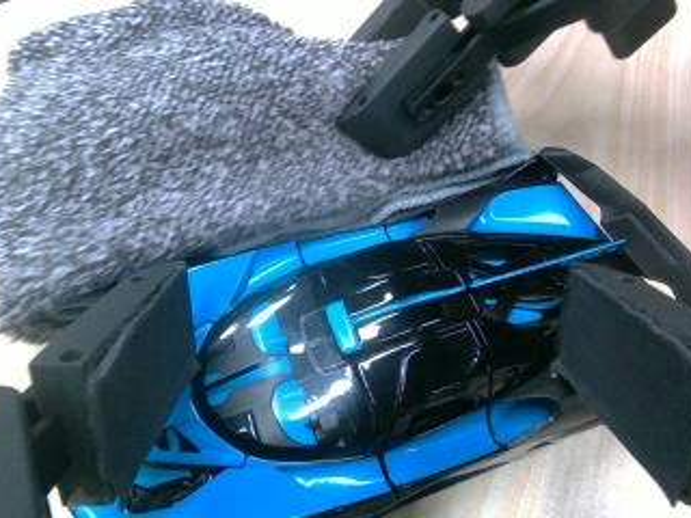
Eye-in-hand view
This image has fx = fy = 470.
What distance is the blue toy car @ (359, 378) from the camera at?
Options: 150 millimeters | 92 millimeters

92 millimeters

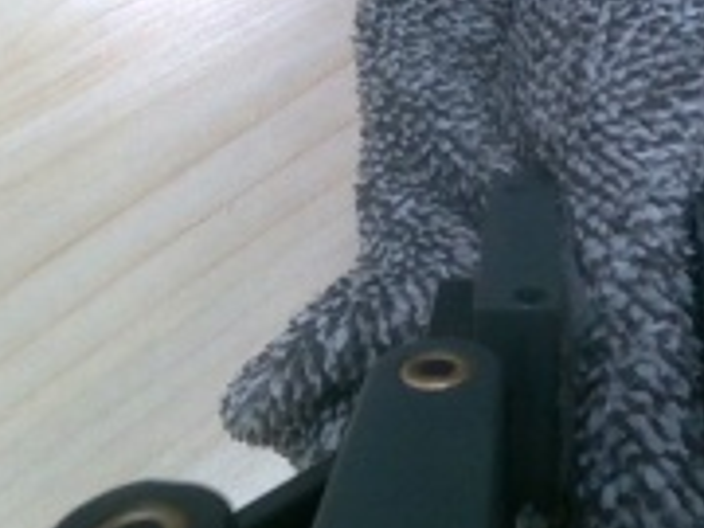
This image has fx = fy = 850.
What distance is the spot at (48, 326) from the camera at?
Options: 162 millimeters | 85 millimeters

162 millimeters

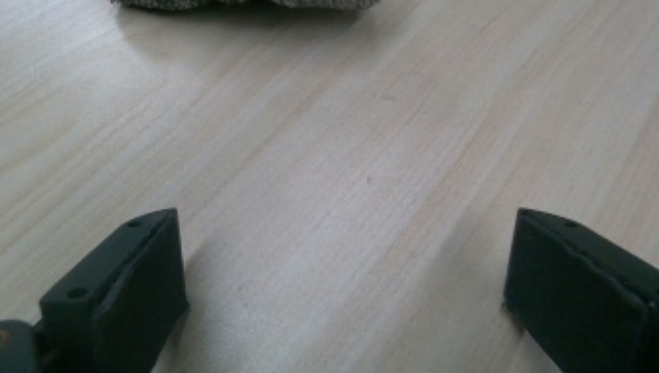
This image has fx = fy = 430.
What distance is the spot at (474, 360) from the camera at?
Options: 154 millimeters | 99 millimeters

99 millimeters

